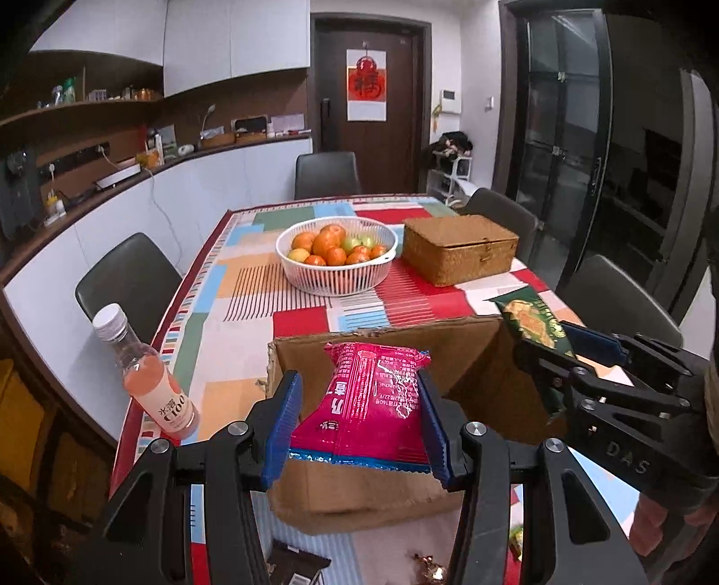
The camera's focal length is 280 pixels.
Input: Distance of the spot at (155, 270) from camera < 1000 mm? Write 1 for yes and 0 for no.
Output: 1
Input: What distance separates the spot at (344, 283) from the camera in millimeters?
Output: 505
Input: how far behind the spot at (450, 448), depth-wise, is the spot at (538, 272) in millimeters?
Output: 1486
